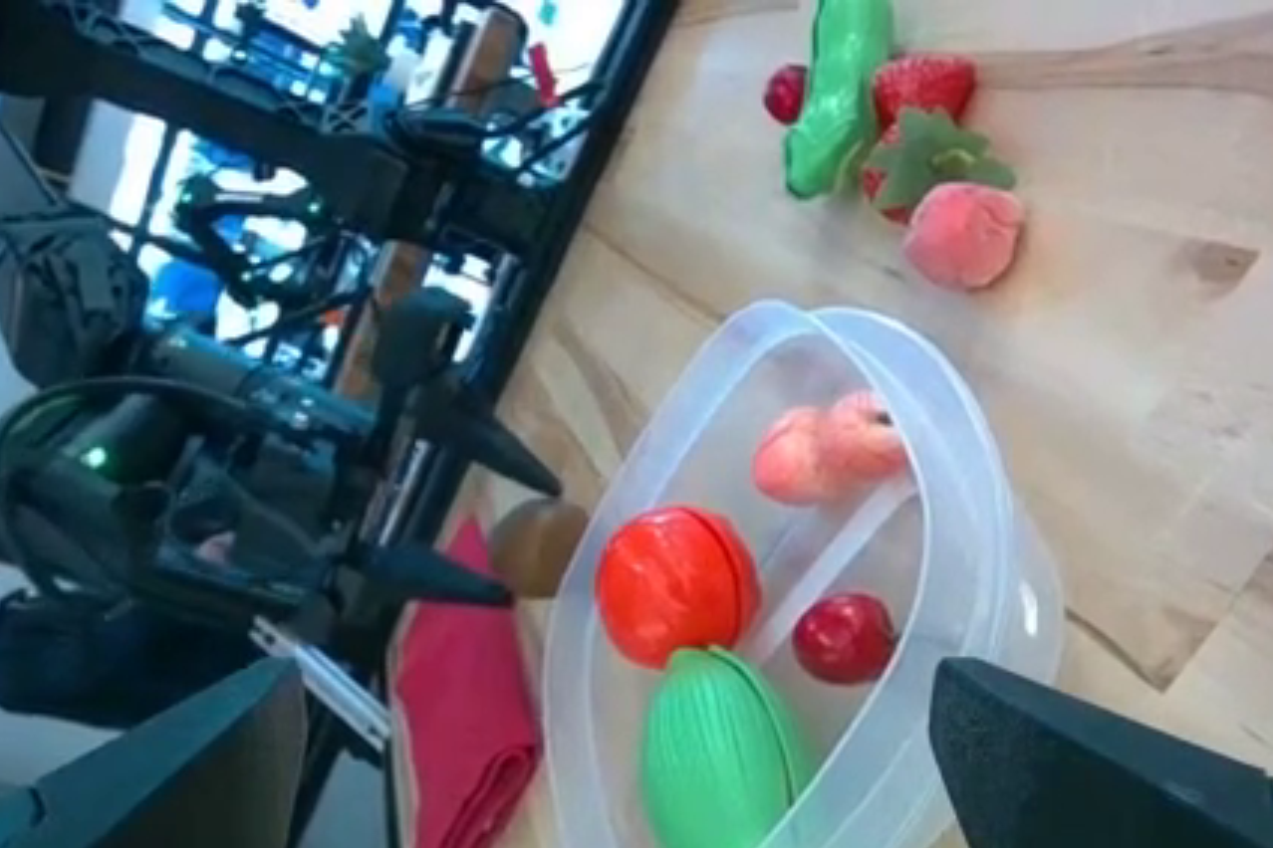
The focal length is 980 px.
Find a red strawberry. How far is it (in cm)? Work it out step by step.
Pixel: (927, 79)
Edges: (873, 93), (974, 84)
Span in pixels = √((974 − 873)² + (93 − 84)²) = 101 px
Physical span ≈ 3.2 cm
Depth = focal length × physical span ÷ span in pixels = 980 × 3.2 ÷ 101 = 31.0 cm
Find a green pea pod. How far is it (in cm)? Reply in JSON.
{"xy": [835, 132], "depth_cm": 35.2}
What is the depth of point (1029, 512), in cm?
24.6
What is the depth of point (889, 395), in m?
0.233
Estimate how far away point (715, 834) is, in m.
0.246
